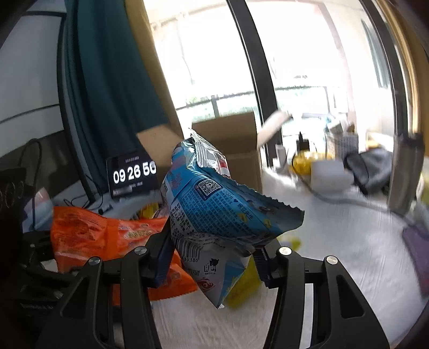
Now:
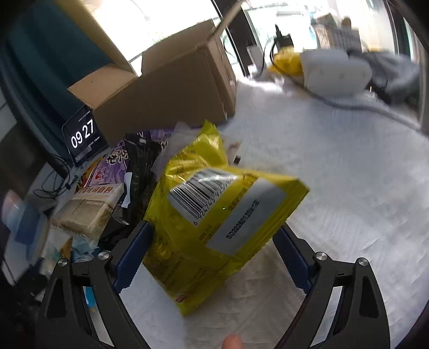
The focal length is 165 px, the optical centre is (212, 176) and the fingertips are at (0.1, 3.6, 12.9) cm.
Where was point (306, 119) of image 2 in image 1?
[306, 207]
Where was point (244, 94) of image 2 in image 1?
[268, 183]
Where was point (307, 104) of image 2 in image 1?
[309, 198]
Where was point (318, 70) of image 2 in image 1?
[319, 180]
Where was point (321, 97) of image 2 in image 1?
[319, 194]
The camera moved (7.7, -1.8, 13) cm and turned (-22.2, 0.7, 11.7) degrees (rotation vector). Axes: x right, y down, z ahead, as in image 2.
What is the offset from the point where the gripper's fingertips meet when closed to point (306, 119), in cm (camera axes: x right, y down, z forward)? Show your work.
Match in image 1: (306, 207)
Lens distortion: too large to triangulate
Estimated depth: about 18.8 cm
Right of the camera: about 12.8 cm
Down from the camera: about -7.7 cm
From the fingertips = (right, down, depth) - fingertips = (12.8, -7.7, 18.8) - (0.1, 3.6, 12.9) = (12.7, -11.3, 5.9) cm
Between the fingers? no
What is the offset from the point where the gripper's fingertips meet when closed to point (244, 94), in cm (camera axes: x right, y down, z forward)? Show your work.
Match in image 1: (268, 183)
Lens distortion: too large to triangulate
Estimated depth: about 28.8 cm
Right of the camera: about 6.1 cm
Down from the camera: about -15.9 cm
From the fingertips = (right, down, depth) - fingertips = (6.1, -15.9, 28.8) - (0.1, 3.6, 12.9) = (6.0, -19.5, 15.9) cm
Between the fingers? no
